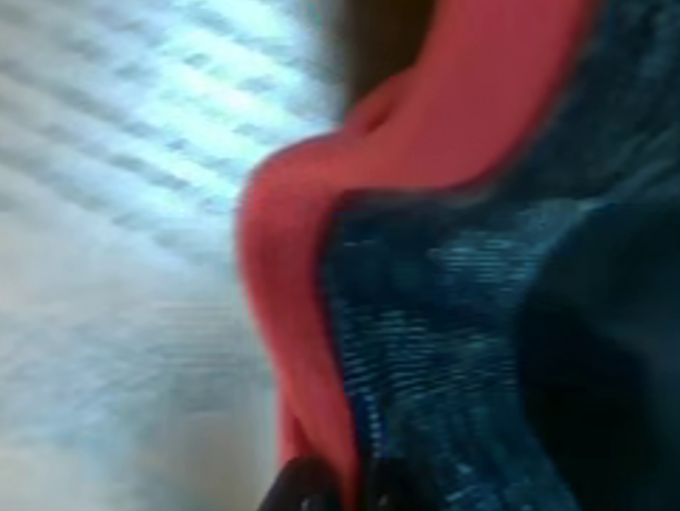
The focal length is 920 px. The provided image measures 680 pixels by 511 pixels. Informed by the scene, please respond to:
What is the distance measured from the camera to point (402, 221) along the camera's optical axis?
4.90 inches

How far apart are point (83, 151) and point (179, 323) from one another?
3.3 cm

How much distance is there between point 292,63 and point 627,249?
0.056 meters

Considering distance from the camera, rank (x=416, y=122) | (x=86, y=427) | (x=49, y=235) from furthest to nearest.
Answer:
(x=86, y=427), (x=49, y=235), (x=416, y=122)

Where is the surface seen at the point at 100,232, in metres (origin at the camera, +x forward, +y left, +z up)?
(0.142, 0.037, 0.004)

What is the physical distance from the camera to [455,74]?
0.379ft

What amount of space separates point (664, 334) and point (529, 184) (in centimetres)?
3.8

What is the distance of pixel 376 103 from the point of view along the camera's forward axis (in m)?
0.125

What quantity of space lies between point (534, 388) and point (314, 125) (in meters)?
0.053

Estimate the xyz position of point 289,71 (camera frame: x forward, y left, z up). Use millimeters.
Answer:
(125, 7, 25)

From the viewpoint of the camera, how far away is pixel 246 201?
0.442ft

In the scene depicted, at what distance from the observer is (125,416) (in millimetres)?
162

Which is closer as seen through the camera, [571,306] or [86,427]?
[571,306]

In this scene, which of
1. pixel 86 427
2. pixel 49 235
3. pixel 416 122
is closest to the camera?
pixel 416 122

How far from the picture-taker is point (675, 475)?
0.157 meters

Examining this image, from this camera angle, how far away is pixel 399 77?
0.123 m

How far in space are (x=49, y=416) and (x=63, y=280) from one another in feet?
0.097

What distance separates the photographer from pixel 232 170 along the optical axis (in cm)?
13.4

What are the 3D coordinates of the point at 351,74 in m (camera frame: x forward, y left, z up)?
(0.124, -0.002, 0.025)

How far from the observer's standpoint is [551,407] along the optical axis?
0.144 m

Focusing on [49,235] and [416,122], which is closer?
[416,122]

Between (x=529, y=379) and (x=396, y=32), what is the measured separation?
5.7 centimetres
